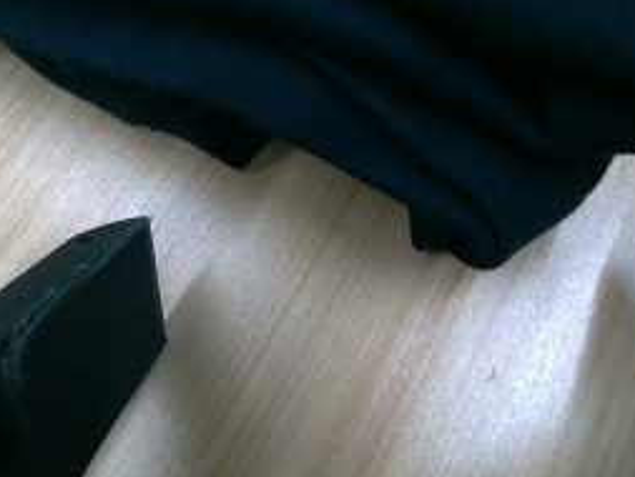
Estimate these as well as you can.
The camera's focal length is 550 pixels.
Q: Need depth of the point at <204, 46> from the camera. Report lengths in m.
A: The point at <204, 46> has a depth from the camera of 0.090 metres.
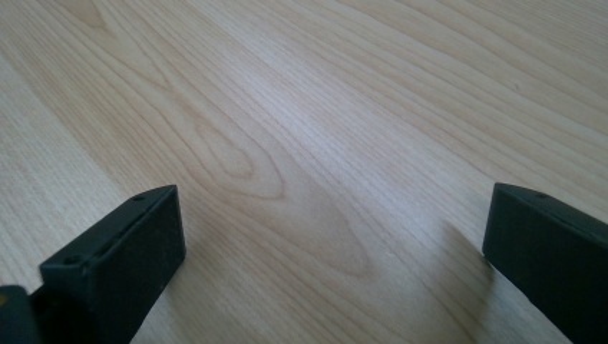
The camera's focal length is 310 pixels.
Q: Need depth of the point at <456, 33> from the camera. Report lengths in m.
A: The point at <456, 33> has a depth from the camera of 0.145 metres.
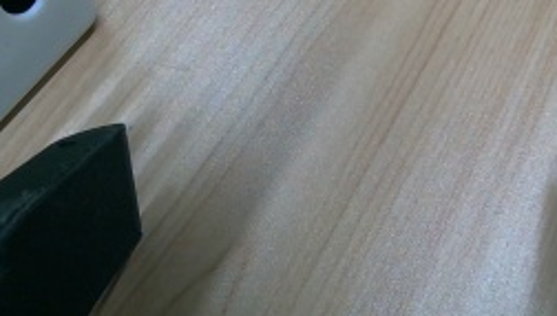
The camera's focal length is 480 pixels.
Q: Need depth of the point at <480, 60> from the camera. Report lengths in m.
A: The point at <480, 60> has a depth from the camera of 0.109 metres.
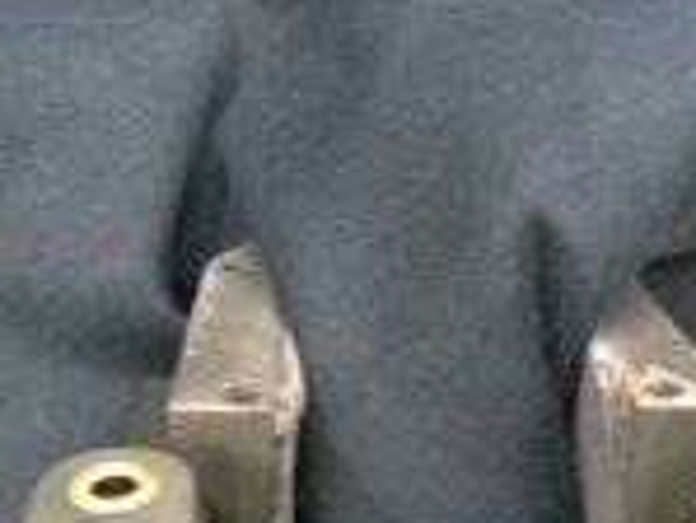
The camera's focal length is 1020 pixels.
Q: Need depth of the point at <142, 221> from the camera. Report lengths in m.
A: The point at <142, 221> has a depth from the camera of 0.100 metres.
